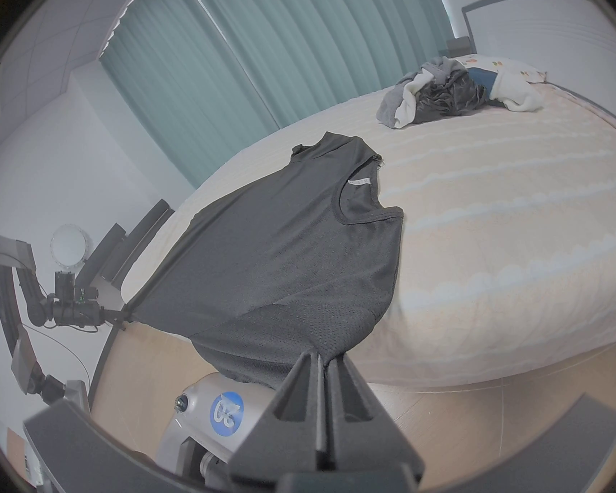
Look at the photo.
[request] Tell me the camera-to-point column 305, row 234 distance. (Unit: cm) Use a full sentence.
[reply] Point column 305, row 234 lies at roughly 24 cm from the camera.
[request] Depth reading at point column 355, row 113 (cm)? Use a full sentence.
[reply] Along the camera's viewing axis, point column 355, row 113 is 65 cm out.
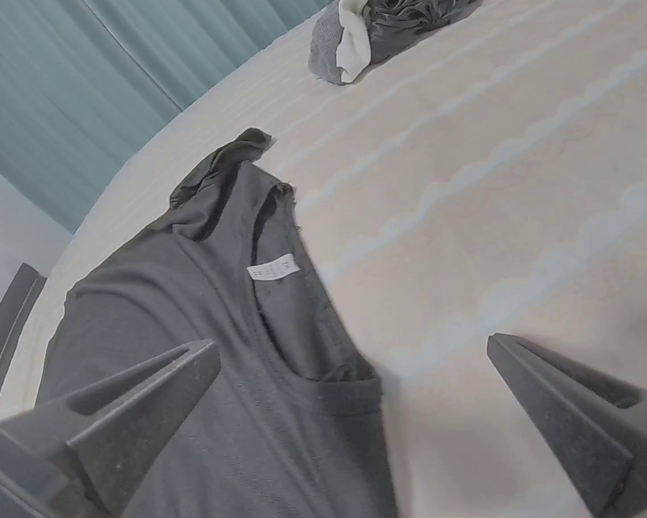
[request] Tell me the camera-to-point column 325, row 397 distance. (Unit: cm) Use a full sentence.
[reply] Point column 325, row 397 lies at roughly 14 cm from the camera.
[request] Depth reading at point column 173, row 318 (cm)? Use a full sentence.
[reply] Along the camera's viewing axis, point column 173, row 318 is 26 cm out.
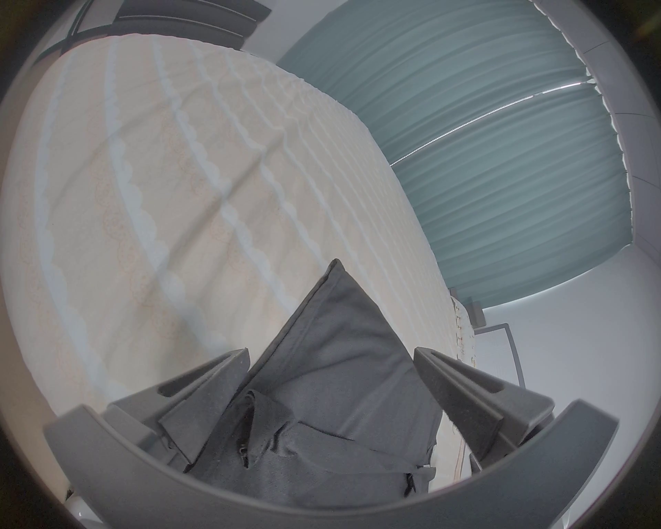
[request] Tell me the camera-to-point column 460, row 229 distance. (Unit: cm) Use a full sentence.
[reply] Point column 460, row 229 lies at roughly 134 cm from the camera.
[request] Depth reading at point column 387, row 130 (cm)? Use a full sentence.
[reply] Along the camera's viewing axis, point column 387, row 130 is 124 cm out.
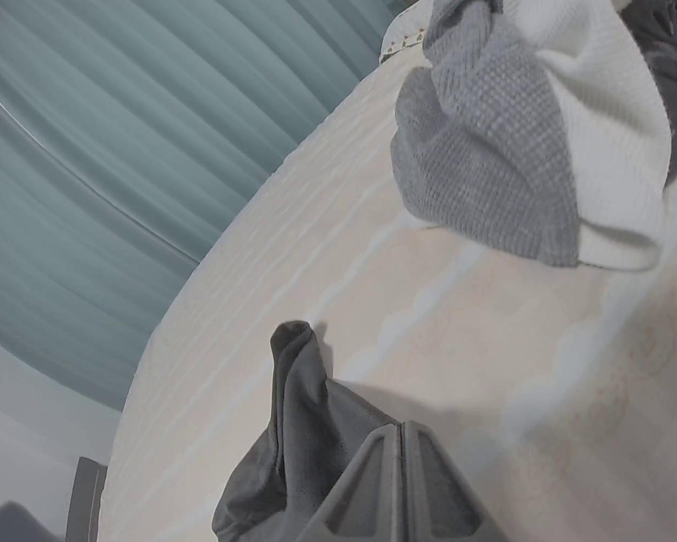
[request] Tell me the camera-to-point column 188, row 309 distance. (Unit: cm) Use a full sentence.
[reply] Point column 188, row 309 lies at roughly 74 cm from the camera.
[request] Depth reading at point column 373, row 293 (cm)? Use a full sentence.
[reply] Along the camera's viewing axis, point column 373, row 293 is 18 cm out.
